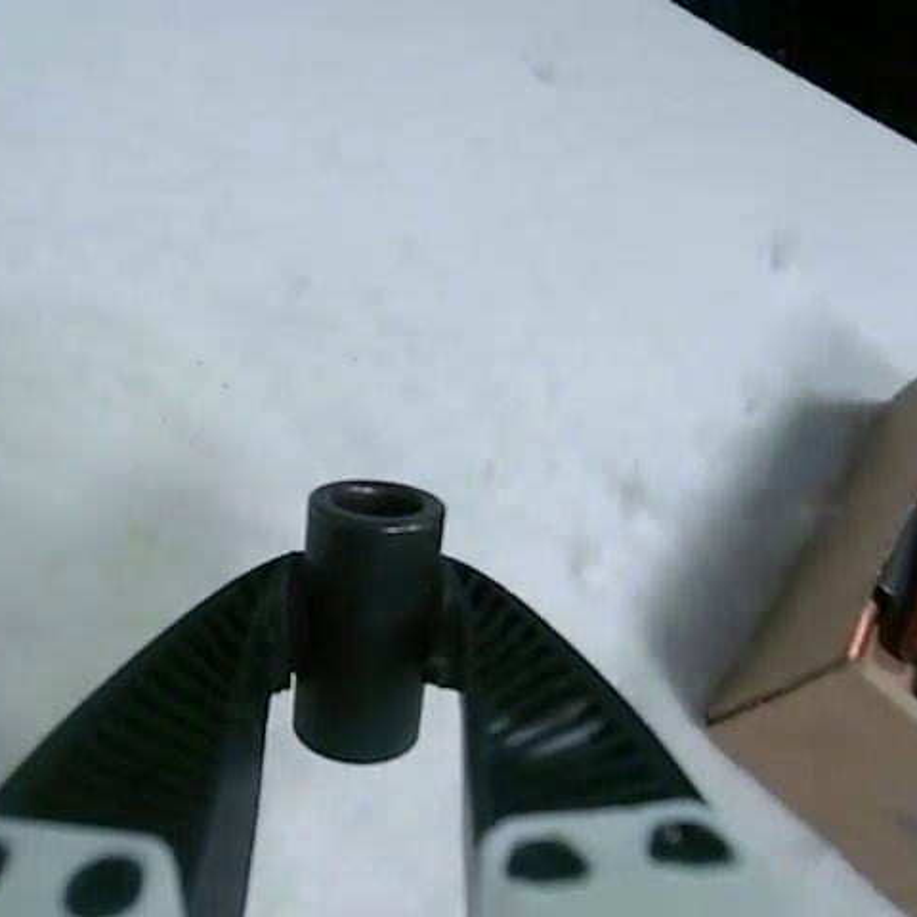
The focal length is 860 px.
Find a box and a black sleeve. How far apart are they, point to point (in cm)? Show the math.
Box: pixel (879, 767), depth ≈ 17.6 cm
Black sleeve: pixel (369, 616), depth ≈ 12.0 cm
Gap in the image plane ≈ 11.2 cm
Depth gap = 17.6 - 12.0 = 5.6 cm
Total distance = sqrt(gap in the image plane^2 + depth gap^2) = sqrt(11.2^2 + 5.6^2) = 12.5 cm
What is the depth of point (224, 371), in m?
0.247
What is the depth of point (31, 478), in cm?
21.9
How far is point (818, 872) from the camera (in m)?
0.199
